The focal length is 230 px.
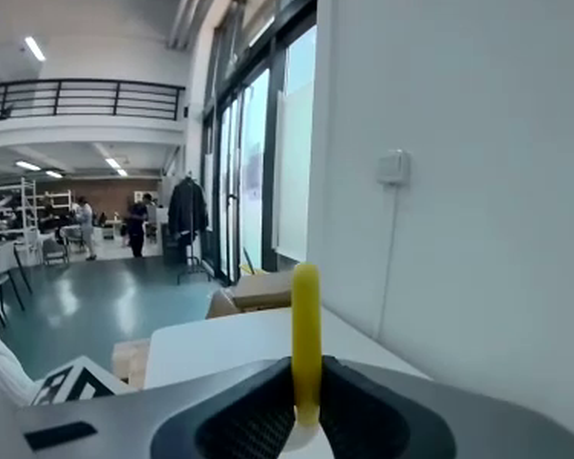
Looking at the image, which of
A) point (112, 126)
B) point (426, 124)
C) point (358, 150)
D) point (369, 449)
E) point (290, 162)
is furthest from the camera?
point (112, 126)

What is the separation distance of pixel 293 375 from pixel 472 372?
0.57 meters

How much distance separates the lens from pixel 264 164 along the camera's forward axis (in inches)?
74.47

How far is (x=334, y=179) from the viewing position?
0.80m

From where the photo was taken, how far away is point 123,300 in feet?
8.90

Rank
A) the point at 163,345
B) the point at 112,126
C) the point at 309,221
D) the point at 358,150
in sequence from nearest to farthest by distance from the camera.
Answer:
the point at 163,345, the point at 358,150, the point at 309,221, the point at 112,126

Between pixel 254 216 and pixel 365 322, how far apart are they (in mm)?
1679

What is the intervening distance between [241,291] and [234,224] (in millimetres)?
1800

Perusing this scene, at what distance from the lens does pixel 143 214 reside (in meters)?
4.32

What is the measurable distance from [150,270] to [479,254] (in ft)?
15.26

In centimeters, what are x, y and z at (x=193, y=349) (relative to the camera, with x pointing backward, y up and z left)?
(-55.1, -31.2, 25.2)

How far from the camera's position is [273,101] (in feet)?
5.95

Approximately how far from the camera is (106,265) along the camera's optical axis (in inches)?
161.01

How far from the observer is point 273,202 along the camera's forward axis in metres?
1.90

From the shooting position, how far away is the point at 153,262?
4.40m

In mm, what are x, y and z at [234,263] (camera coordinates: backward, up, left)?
(-2723, -406, 623)

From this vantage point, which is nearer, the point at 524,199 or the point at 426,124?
the point at 524,199

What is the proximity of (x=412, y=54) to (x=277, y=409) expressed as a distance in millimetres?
782

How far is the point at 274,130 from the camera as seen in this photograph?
1.83 metres

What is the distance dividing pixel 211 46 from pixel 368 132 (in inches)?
183.41

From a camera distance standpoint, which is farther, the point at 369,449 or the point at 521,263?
the point at 521,263

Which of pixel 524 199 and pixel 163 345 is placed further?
pixel 163 345

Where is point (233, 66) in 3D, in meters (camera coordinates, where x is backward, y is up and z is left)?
(-2.522, 1.987, 0.681)
